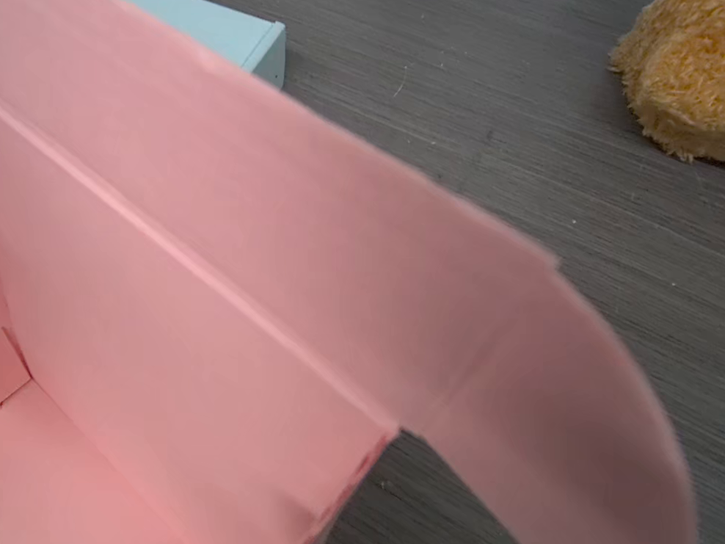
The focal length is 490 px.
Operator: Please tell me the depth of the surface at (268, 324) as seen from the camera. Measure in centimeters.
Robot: 9.3 centimetres.
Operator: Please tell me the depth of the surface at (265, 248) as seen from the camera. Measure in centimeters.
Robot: 8.3 centimetres.
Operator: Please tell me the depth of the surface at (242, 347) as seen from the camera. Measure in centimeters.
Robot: 10.2 centimetres.
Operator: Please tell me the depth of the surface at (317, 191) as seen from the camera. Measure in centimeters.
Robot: 7.1 centimetres.
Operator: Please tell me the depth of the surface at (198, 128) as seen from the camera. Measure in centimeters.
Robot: 7.7 centimetres.
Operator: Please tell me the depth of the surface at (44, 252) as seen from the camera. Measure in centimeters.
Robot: 13.0 centimetres.
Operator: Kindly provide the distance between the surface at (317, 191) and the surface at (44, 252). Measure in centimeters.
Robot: 10.5 centimetres.
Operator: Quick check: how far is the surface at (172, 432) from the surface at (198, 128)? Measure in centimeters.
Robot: 9.7 centimetres.
